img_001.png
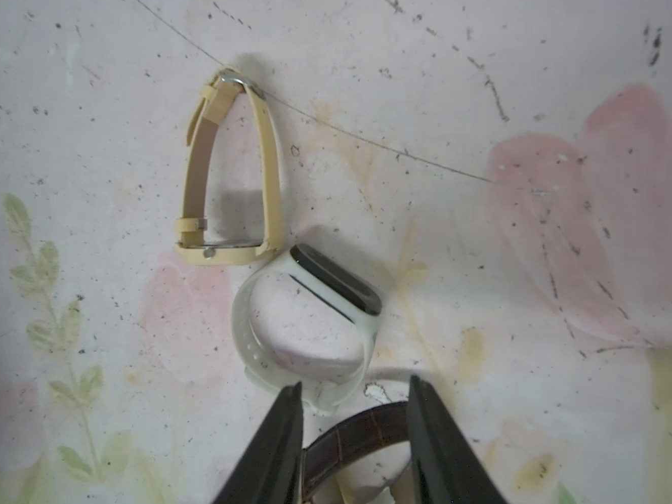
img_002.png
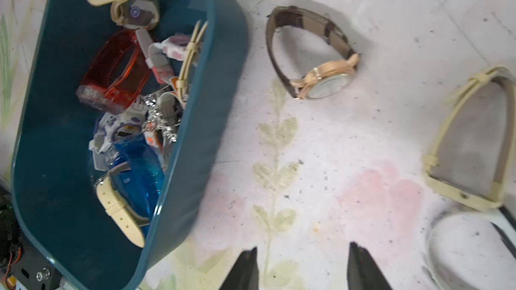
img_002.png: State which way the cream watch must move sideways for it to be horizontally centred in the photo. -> Left
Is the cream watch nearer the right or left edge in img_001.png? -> Left
